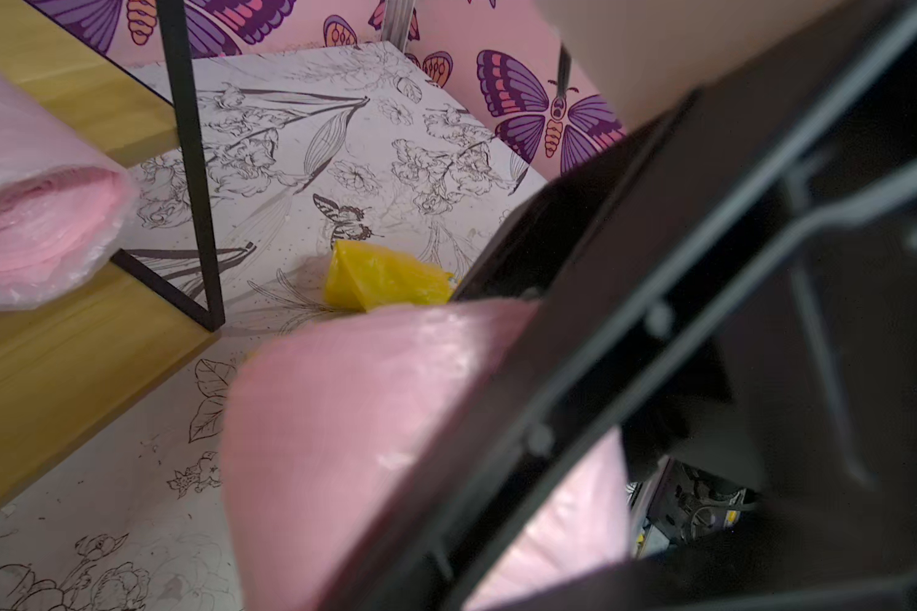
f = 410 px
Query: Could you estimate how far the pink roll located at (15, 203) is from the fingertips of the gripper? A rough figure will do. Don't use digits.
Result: seven inches
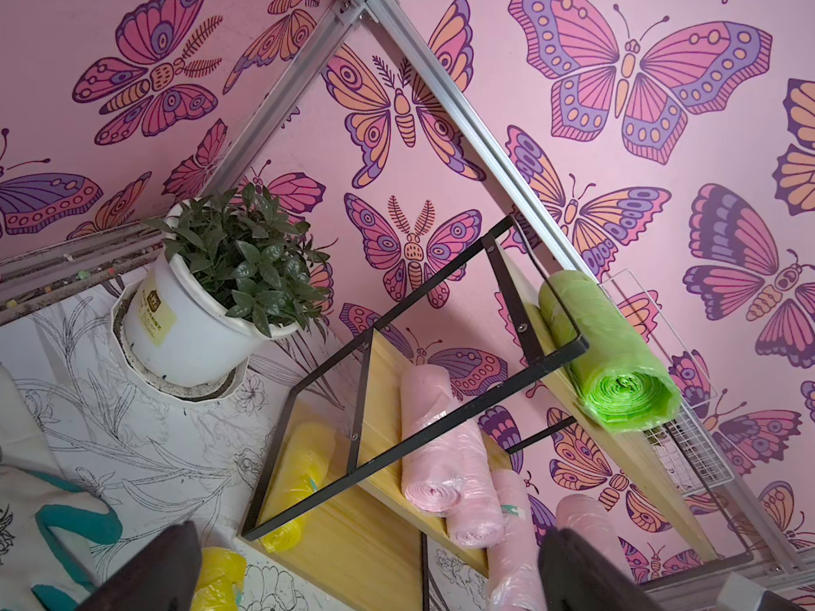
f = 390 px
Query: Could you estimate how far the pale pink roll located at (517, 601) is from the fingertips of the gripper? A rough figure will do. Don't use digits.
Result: thirteen inches
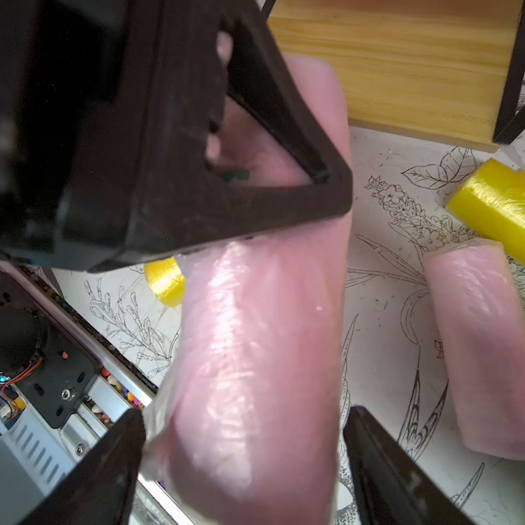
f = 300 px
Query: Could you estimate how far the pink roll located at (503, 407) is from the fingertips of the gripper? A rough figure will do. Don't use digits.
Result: eight inches
